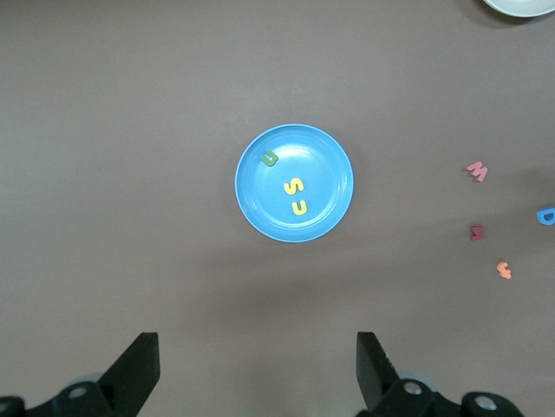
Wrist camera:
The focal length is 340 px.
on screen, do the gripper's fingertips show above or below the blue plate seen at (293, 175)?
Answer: below
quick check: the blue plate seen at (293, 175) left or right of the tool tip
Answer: right
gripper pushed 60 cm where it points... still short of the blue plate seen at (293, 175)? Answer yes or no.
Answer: no
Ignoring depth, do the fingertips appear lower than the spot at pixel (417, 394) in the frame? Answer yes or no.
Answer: no
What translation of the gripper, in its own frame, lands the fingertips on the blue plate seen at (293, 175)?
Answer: 3.2 cm to the right, 8.8 cm up and 42.2 cm forward
